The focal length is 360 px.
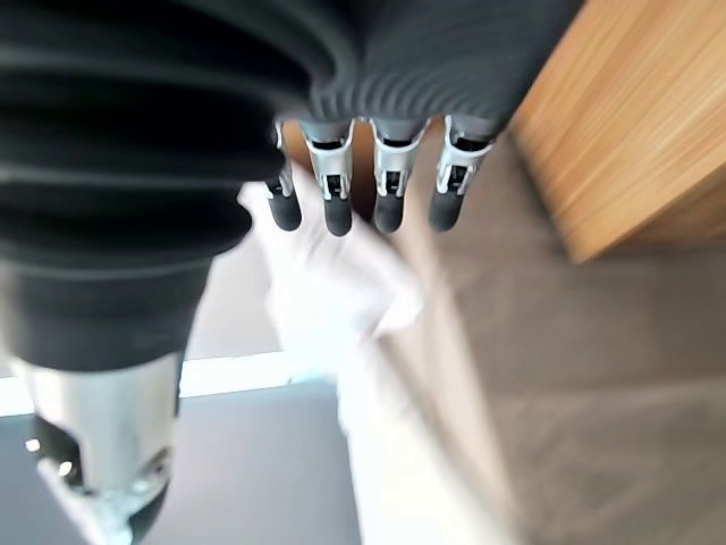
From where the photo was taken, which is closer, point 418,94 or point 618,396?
point 418,94

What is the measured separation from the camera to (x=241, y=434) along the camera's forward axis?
133.1 cm

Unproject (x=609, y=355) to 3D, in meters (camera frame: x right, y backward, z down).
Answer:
(0.307, -0.418, 0.077)

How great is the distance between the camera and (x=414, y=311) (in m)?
0.543

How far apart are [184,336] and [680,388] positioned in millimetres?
533

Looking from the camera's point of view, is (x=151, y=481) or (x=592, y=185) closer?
(x=151, y=481)

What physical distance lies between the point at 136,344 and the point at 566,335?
0.468 m

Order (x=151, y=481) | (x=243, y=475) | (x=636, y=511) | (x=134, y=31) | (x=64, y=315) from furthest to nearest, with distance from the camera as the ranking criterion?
(x=243, y=475), (x=636, y=511), (x=151, y=481), (x=64, y=315), (x=134, y=31)

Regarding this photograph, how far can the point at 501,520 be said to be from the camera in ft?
1.281

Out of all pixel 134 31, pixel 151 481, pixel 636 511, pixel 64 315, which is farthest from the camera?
pixel 636 511

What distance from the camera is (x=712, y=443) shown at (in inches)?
15.28

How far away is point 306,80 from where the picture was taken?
63 millimetres

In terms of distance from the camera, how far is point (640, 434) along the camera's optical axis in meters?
0.394

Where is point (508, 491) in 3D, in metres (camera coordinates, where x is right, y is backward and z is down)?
(0.179, -0.396, 0.221)

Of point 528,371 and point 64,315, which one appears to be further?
point 528,371

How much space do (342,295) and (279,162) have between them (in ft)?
1.755

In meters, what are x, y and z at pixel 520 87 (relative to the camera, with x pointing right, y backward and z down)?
(0.037, -0.077, -0.043)

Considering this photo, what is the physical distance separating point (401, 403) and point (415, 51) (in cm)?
53.7

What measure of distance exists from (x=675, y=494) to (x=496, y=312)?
0.259m

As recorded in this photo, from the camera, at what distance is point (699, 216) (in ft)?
1.247

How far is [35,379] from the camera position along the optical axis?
0.078 metres

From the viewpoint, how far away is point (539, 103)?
0.453 m

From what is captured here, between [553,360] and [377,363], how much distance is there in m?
0.286
